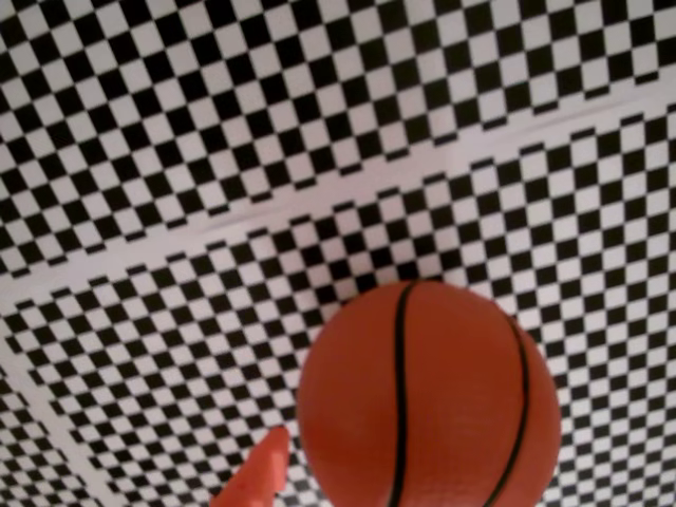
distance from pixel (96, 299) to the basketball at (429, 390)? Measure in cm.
9.7

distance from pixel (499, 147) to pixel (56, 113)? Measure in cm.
10.9

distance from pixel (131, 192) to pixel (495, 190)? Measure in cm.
9.6

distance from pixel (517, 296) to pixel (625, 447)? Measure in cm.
8.3

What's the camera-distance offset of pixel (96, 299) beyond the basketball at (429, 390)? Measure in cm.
3.7

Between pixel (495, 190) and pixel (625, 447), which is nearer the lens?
pixel (495, 190)

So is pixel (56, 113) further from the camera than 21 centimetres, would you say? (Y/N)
N

